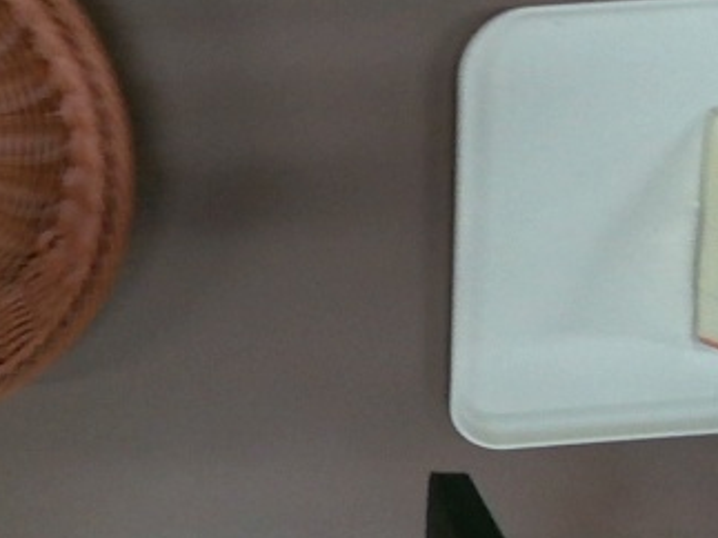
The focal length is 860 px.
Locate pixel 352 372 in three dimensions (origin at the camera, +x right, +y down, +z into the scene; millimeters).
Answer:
(-6, 61, 522)

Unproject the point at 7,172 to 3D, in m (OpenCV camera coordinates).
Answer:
(-0.180, -0.049, 0.420)

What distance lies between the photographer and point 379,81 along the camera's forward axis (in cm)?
44.3

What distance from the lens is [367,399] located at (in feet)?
1.744

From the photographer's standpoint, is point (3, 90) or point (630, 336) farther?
point (630, 336)

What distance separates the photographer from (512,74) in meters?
0.450

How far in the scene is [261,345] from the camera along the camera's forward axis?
19.87 inches

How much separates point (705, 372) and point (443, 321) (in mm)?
165

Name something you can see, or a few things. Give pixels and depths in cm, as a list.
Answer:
- tray [572, 218]: 49.2 cm

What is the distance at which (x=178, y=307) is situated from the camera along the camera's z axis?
487 millimetres

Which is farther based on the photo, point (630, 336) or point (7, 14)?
point (630, 336)

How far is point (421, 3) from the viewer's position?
16.84 inches

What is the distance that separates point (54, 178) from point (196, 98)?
0.084 m

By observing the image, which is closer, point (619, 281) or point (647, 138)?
point (647, 138)

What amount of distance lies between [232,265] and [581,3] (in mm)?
227

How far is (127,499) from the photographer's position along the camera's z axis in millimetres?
544

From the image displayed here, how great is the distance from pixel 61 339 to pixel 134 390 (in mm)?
96

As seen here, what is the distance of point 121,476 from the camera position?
53.5 cm
